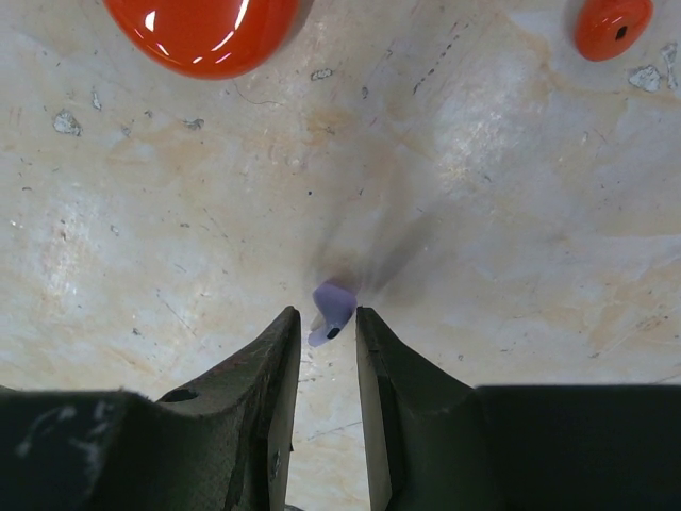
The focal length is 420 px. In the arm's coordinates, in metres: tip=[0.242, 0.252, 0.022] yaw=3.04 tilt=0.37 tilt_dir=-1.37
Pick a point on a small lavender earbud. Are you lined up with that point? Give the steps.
Small lavender earbud: pixel (336, 303)
Where the gripper would land: (331, 307)
Offset right in the picture ≈ 0.002 m
Offset up in the picture ≈ 0.001 m
Picture right, in the arm's axes = (cos(yaw), sin(yaw)) = (cos(3.04), sin(3.04)) = (-0.995, 0.101)
Picture up, in the arm's axes = (-sin(yaw), cos(yaw)) = (-0.101, -0.995)
Move = offset right · picture right + offset up · picture up = 0.002 · (-0.995, 0.101) + 0.001 · (-0.101, -0.995) = (-0.002, -0.001) m
New position = tip + move = (0.242, 0.252) + (-0.002, -0.001) = (0.240, 0.251) m
Distance to move = √((-0.002)² + (-0.001)²) = 0.002 m
Lined up (within 0.02 m)? 0.002 < 0.02, so yes
